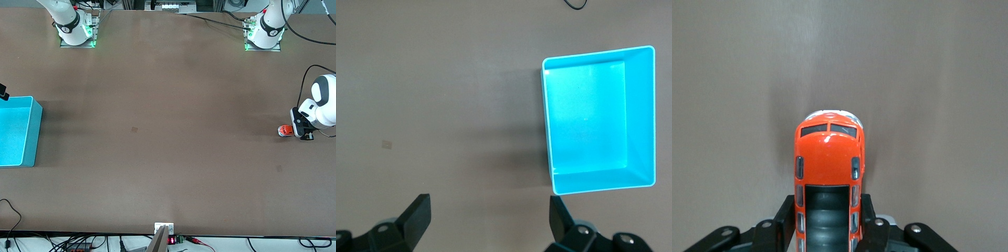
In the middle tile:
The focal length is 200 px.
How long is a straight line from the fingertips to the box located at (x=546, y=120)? 13.6 inches.
